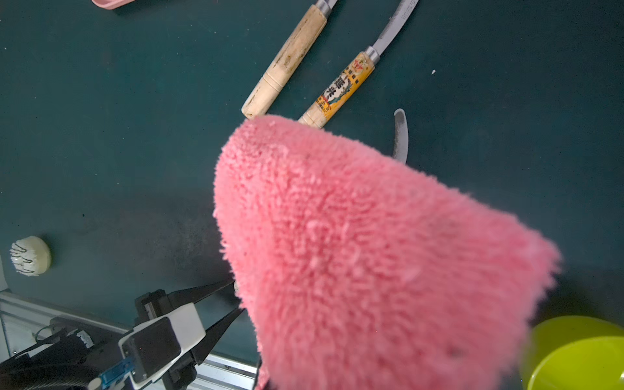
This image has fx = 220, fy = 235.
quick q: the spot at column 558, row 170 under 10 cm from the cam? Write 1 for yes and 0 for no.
0
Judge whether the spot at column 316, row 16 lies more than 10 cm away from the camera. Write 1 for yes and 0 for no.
1
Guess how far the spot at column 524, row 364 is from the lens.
About 19.8 cm
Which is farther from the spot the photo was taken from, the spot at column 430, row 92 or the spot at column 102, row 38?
The spot at column 102, row 38
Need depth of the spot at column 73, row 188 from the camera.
About 39.6 cm
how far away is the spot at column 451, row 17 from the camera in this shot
About 20.9 cm
